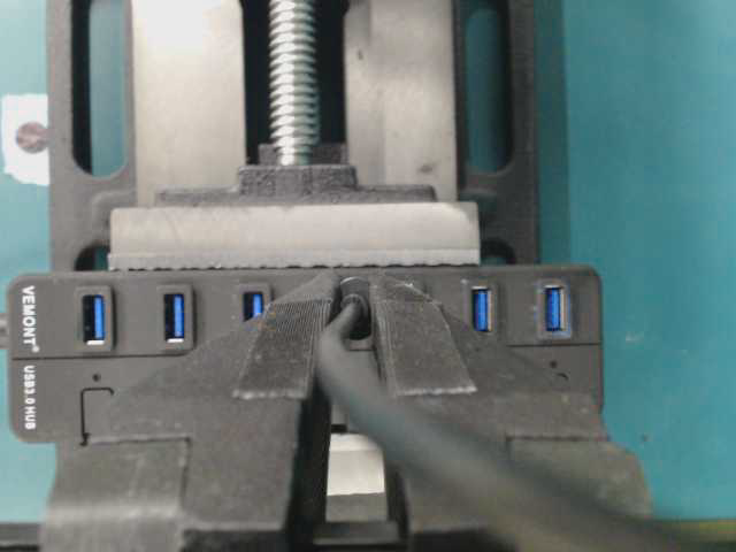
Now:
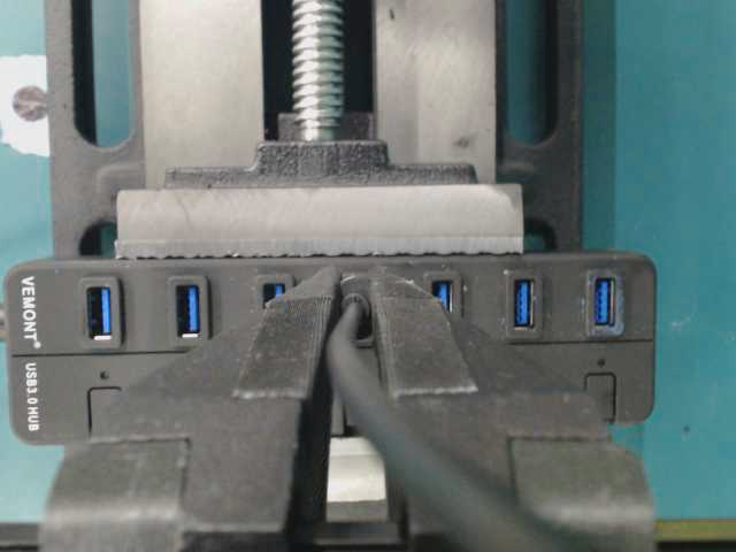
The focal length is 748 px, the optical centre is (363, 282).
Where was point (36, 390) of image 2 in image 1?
[33, 391]
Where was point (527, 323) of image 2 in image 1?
[485, 328]
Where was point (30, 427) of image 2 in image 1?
[27, 425]
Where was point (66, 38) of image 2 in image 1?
[65, 78]
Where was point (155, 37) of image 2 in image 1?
[147, 75]
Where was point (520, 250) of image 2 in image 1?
[477, 261]
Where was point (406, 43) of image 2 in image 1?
[373, 80]
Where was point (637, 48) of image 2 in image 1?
[585, 87]
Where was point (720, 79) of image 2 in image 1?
[661, 115]
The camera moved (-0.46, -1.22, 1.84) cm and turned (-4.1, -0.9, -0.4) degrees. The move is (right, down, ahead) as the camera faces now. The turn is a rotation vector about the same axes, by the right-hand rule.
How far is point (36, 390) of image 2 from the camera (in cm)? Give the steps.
Match in image 1: (33, 391)
Lens distortion: small
Without the rotation = (33, 391) rotated by (4.1, 0.9, 0.4) degrees = (49, 334)
Disparity in y = 334 − 390 = -56 px
Pixels from centre = 334 − 282 = 52 px
Depth = (focal length × move down − pixels from centre × move ahead) / disparity = (748 × (-1.22) − 52 × 1.84) / (-56) = (-912.56 − 95.68) / (-56) = -1008.24 / (-56) = 18.0 cm
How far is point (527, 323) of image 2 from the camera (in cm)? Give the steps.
Match in image 1: (485, 328)
Lens distortion: small
Without the rotation = (485, 328) rotated by (4.1, 0.9, 0.4) degrees = (497, 275)
Disparity in y = 275 − 323 = -48 px
Pixels from centre = 275 − 282 = -7 px
Depth = (focal length × move down − pixels from centre × move ahead) / disparity = (748 × (-1.22) − (-7) × 1.84) / (-48) = (-912.56 − (-12.88)) / (-48) = -899.68 / (-48) = 18.7 cm
